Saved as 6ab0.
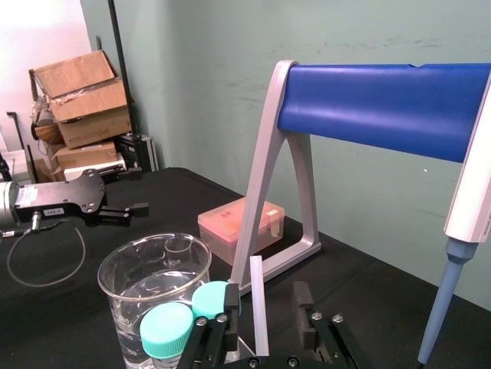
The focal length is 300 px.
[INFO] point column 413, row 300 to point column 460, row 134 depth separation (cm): 15
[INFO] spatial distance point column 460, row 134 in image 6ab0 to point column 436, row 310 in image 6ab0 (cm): 12
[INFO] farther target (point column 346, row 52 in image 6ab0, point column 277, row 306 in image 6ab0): point column 346, row 52 in image 6ab0
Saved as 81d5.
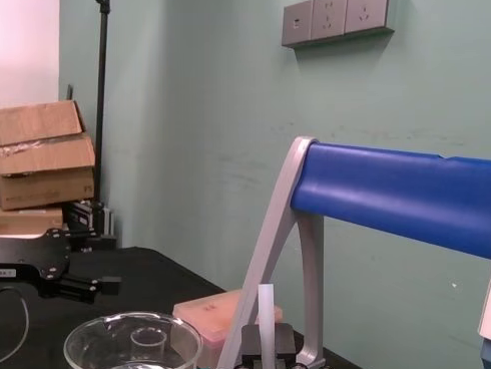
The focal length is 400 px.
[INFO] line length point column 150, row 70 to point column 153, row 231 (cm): 61
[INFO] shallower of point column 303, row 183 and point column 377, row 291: point column 303, row 183
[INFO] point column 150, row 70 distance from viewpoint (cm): 149
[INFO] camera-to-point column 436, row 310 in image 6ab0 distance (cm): 21
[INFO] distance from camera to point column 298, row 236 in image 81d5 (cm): 94
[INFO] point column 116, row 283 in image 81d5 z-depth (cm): 40
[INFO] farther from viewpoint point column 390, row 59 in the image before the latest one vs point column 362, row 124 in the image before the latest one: point column 390, row 59 in the image before the latest one
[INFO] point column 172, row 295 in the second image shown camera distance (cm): 64
